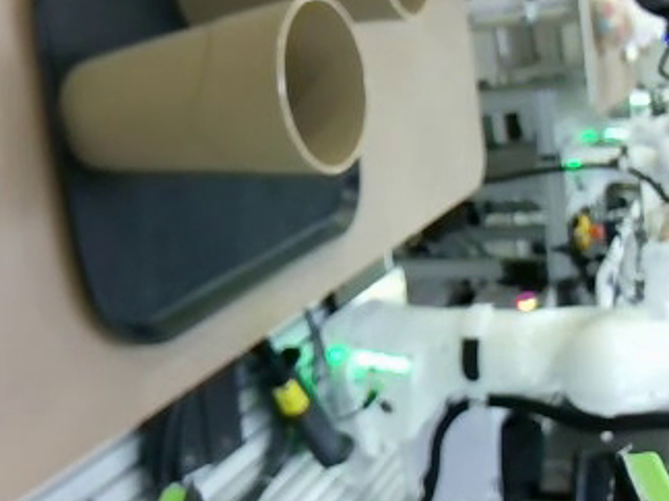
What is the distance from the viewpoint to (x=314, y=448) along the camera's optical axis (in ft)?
2.811

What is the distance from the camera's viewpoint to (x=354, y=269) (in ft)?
2.320

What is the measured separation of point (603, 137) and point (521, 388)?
73.97 inches

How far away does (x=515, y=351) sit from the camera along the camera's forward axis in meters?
0.892

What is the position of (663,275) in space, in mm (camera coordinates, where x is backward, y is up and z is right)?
(-2378, -92, 1108)

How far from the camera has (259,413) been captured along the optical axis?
829 millimetres

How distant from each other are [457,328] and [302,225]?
0.377 m

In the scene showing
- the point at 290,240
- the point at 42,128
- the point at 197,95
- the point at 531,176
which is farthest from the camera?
the point at 531,176

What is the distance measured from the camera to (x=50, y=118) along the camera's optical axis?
0.394 metres

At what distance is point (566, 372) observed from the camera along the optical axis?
84.7 centimetres

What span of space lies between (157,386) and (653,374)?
0.552 m

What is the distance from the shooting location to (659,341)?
30.85 inches

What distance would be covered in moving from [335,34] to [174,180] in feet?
0.557

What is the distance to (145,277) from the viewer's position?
1.536ft

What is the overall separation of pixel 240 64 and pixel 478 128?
740mm

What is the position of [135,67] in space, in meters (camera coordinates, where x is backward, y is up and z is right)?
(-0.368, 0.093, -0.102)

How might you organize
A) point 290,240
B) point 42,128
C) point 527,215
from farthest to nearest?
point 527,215 → point 290,240 → point 42,128

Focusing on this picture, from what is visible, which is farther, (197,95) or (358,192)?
(358,192)

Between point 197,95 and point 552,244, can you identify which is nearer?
point 197,95

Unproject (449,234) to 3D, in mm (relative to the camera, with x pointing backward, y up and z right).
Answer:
(-2858, 62, 437)

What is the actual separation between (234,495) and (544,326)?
1.372 feet

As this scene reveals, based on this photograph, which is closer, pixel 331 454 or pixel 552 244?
pixel 331 454

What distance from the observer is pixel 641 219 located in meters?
2.935
